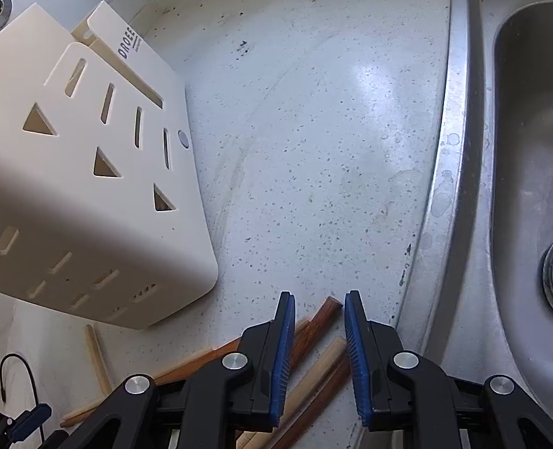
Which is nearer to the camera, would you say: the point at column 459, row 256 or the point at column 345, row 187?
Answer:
The point at column 459, row 256
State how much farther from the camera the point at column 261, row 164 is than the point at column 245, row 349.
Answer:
Approx. 9.6 cm
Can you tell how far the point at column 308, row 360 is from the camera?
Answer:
Approx. 12.9 cm
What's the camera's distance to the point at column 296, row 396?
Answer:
Approx. 12.1 cm
